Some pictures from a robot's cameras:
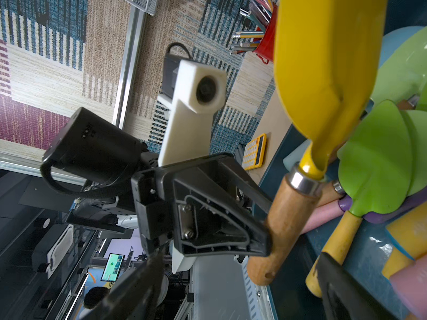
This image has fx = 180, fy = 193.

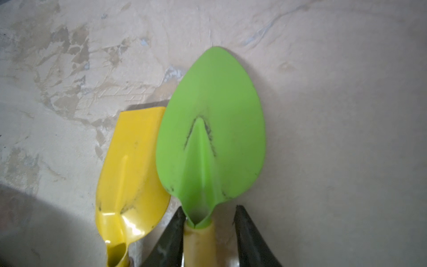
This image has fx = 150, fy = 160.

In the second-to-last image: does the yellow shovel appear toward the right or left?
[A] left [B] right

[B] right

